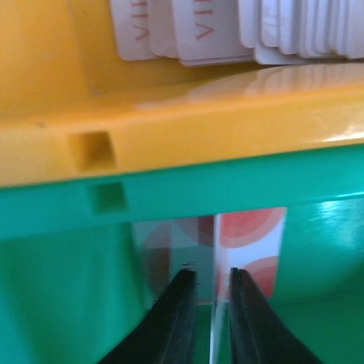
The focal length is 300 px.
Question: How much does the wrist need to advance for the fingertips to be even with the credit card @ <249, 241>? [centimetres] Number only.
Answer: 4.5

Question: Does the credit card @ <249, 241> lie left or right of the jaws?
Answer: right

